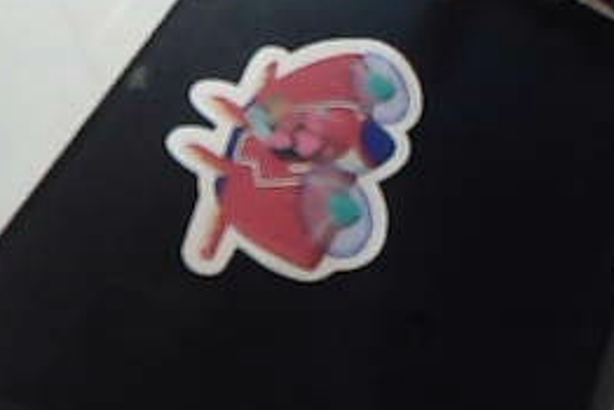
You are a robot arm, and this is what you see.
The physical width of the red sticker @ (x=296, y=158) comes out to 3 cm.
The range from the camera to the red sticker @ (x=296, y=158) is 15 cm.
